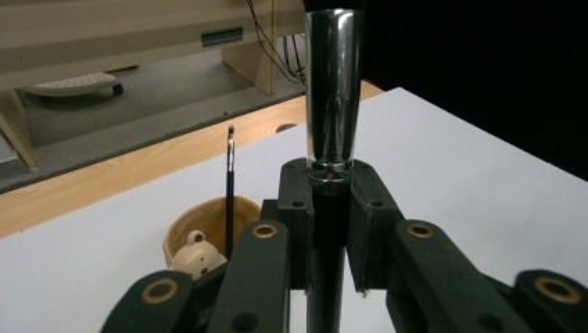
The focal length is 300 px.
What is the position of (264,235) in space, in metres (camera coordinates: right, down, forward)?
(-0.007, 0.016, 0.070)

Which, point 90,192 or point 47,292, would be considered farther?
point 90,192

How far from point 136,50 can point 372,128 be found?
1.159m

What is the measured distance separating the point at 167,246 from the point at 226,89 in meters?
1.719

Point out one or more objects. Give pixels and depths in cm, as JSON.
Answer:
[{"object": "chunky makeup brush", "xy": [332, 89], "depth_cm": 8.2}, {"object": "thin brush", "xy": [229, 188], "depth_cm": 23.9}]

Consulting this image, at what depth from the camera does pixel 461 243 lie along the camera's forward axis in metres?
0.318

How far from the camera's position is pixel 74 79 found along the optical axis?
4.972ft

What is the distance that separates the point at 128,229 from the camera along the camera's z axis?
30.4 centimetres

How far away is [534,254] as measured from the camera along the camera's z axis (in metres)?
0.313

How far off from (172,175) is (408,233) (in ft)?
1.130

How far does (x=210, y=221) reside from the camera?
0.242 m

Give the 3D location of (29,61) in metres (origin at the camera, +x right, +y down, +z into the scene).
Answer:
(-0.927, -0.366, 1.046)

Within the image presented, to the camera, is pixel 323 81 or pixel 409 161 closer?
pixel 323 81

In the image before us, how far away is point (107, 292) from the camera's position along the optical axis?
25.6 centimetres

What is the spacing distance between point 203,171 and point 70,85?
1.560 m

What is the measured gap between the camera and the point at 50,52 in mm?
1063

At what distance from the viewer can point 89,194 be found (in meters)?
0.361

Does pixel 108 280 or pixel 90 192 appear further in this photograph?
pixel 90 192
